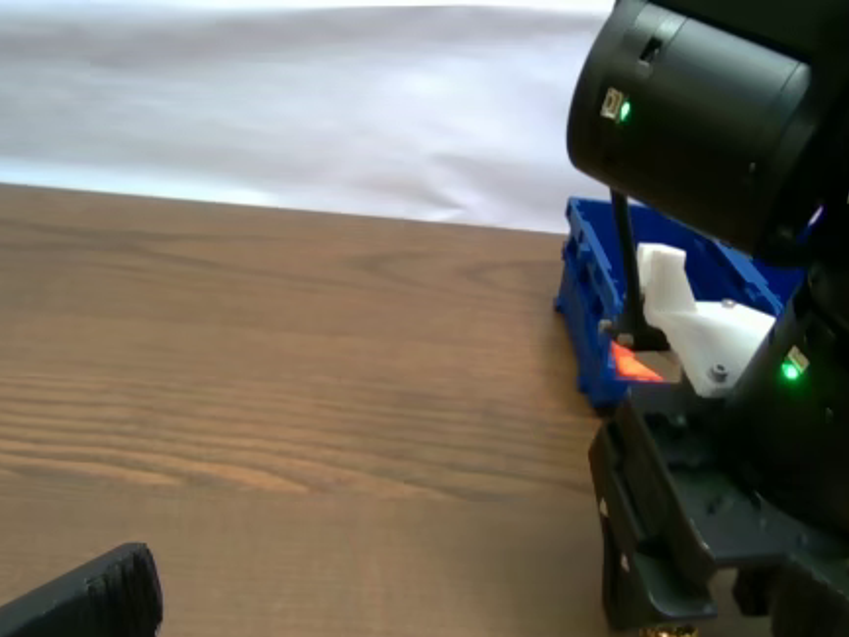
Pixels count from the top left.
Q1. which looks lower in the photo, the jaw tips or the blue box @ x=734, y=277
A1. the jaw tips

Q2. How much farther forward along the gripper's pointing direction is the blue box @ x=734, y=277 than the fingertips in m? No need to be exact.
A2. 0.33 metres

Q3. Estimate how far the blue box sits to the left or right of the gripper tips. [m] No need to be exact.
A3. right 0.17 metres

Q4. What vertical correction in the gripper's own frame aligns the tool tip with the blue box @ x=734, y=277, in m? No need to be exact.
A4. down 0.06 metres

